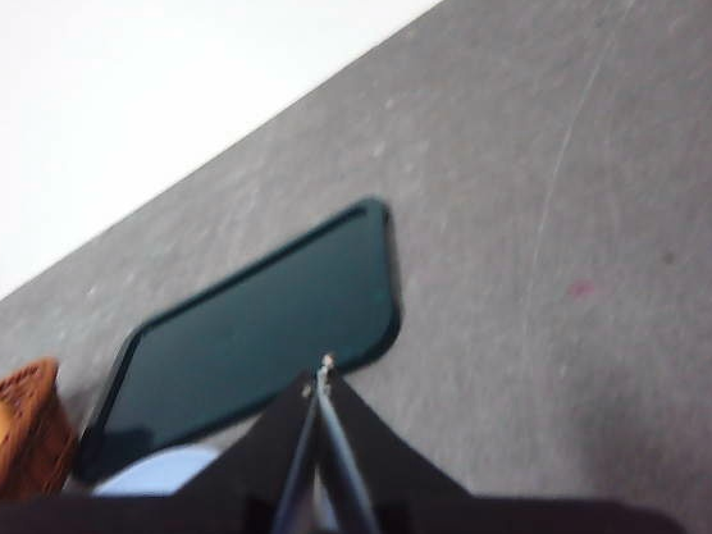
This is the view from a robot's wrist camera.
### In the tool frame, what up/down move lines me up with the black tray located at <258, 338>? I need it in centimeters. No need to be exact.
down by 11

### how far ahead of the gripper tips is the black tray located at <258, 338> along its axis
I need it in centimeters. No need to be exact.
25

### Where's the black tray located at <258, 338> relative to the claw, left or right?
left

